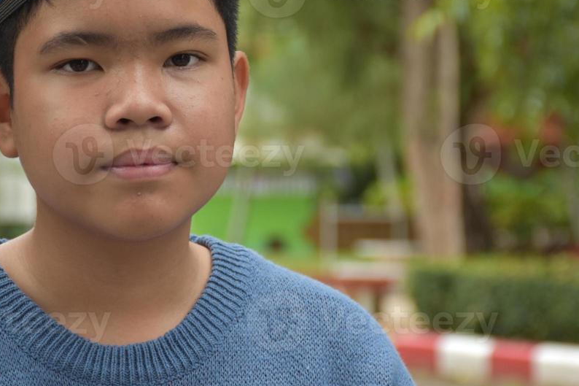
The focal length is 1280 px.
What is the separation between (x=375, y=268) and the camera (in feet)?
47.9

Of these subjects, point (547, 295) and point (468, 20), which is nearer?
point (547, 295)

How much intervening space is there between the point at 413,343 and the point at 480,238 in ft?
22.1

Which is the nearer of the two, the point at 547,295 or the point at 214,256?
the point at 214,256

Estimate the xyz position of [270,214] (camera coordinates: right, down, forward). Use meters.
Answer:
(-0.36, 0.39, 23.92)

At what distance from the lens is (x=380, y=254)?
1951 cm

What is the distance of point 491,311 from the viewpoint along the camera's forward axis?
9.31 metres

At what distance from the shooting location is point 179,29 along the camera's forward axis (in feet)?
4.59

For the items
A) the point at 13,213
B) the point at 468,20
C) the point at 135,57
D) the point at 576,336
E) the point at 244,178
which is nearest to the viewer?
the point at 135,57

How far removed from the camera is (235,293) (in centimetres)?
156

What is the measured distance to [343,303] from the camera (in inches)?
64.3

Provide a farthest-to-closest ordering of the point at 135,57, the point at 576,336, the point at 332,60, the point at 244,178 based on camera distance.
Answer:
the point at 244,178, the point at 332,60, the point at 576,336, the point at 135,57

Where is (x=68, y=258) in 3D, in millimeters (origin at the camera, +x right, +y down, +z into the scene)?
(-255, 76, 1490)

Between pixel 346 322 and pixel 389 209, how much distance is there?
74.1 feet

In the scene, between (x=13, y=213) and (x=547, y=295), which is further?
(x=13, y=213)

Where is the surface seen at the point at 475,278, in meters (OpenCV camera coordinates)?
(1.38, 0.63, 9.48)

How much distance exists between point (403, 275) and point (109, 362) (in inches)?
387

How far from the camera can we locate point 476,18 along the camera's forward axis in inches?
356

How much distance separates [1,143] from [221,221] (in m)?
21.0

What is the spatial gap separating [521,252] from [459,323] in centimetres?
603

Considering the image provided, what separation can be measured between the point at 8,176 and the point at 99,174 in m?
16.2

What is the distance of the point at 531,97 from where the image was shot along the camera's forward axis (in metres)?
9.03

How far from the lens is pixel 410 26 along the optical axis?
11.4 meters
